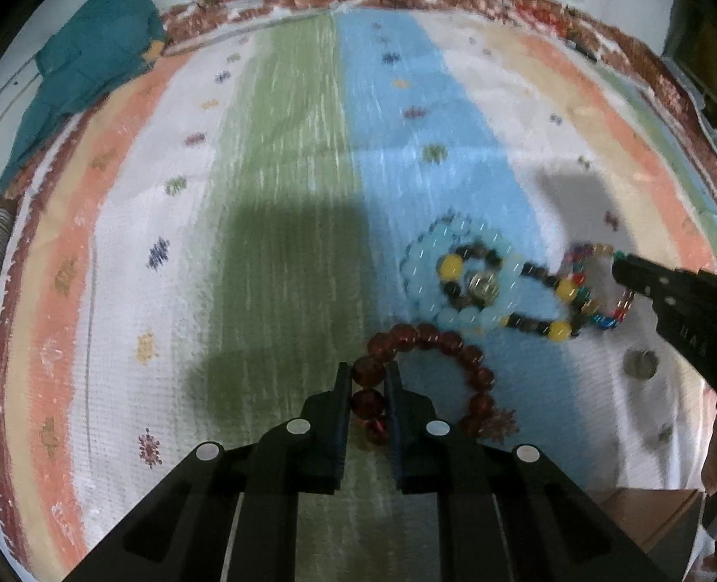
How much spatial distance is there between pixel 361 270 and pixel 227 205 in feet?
0.321

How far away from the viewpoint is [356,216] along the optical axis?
168 millimetres

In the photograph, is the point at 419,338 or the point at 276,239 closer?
the point at 419,338

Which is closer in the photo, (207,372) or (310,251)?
(207,372)

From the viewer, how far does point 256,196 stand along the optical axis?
174 mm

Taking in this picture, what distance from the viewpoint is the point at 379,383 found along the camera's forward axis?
0.114 meters

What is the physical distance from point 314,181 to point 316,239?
0.044m

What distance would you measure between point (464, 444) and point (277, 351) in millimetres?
99

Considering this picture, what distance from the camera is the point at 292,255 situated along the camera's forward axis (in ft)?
0.518

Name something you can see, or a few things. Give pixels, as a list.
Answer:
- dark red bead bracelet (443, 345)

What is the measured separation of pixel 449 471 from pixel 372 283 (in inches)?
4.23

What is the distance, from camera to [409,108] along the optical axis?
8.21 inches

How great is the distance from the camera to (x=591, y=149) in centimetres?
19.4

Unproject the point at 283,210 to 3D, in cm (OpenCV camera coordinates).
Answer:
(-4.5, -4.9, 17.0)

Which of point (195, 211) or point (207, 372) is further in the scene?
point (195, 211)

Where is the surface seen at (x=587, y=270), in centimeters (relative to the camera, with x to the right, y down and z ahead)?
(15.3, -1.5, 15.3)

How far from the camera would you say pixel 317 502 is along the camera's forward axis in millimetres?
109

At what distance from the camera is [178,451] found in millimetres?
115
